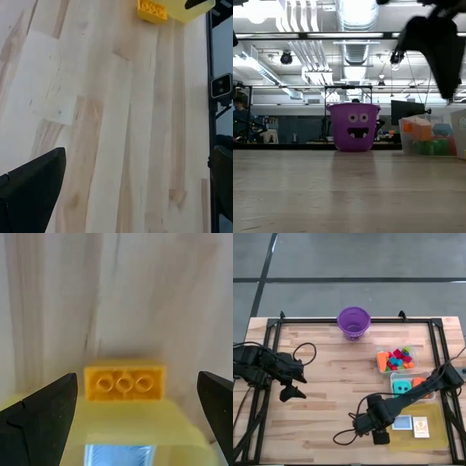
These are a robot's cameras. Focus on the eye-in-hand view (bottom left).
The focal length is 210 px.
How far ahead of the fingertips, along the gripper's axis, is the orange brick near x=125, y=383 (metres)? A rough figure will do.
It's 0.05 metres.
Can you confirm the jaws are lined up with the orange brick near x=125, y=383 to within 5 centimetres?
Yep.
